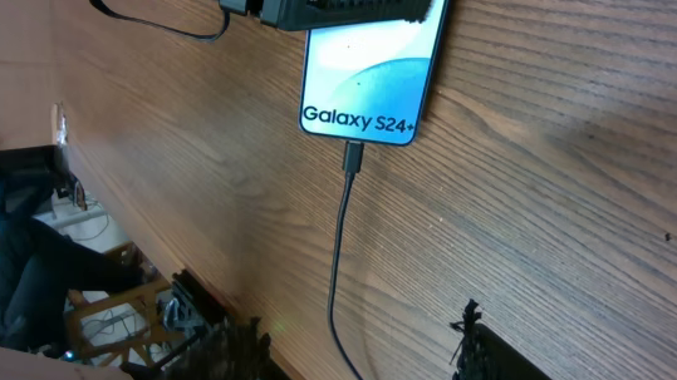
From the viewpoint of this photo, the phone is twenty-five centimetres away.
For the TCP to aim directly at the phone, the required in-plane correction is zero centimetres to the right and four centimetres up.
